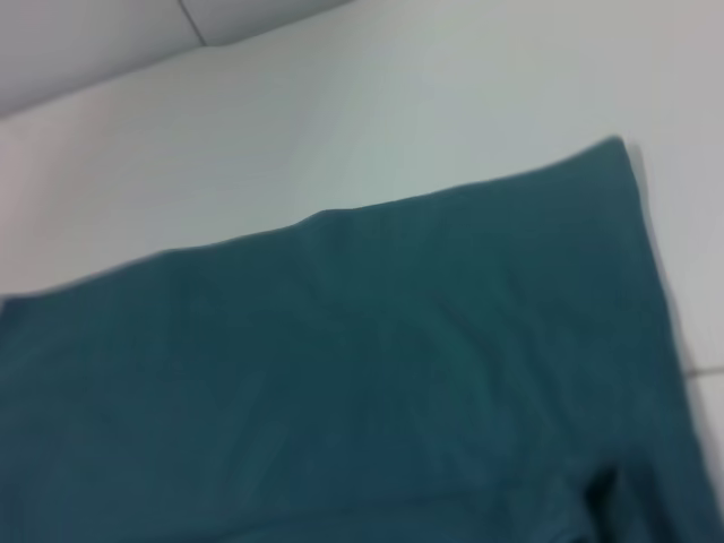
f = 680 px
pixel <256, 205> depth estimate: 567 mm.
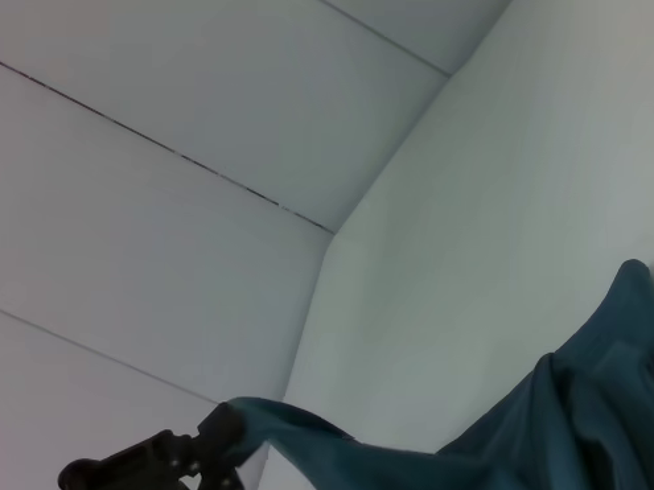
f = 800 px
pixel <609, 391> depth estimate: 357 mm.
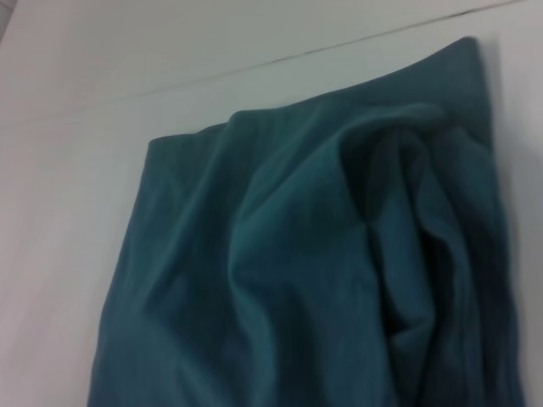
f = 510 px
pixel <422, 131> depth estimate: 267 mm.
